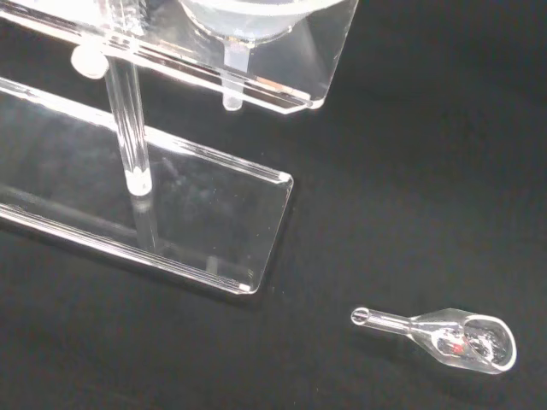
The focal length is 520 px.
<question>If you measured from the camera, how much farther would point <49, 137> be than point <74, 341> in centimeters? No need to be exact. Reply in plain English.</question>
<answer>Just about 6cm.</answer>
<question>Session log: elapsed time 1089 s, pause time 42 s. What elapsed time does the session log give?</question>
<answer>The elapsed time is 1089 s.</answer>
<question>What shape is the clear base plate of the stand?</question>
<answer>A rectangle with rounded corners.</answer>
<question>Of point <93, 373> and point <392, 68>, which sits deeper in the scene? Reply in plain English.</question>
<answer>Point <392, 68> is further.</answer>
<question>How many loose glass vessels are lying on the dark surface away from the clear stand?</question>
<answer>Just one.</answer>
<question>Quick one: how much further out is point <419, 251> than point <132, 46> in centimeters? No need to be exact. Reply in plain English.</question>
<answer>Just about 19cm.</answer>
<question>Looking at this photo, would you say point <211, 388> is nearer to the camera than the stem at pixel <232, 81>? True or false?</question>
<answer>false</answer>
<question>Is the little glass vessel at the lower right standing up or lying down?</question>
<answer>It is lying on its side.</answer>
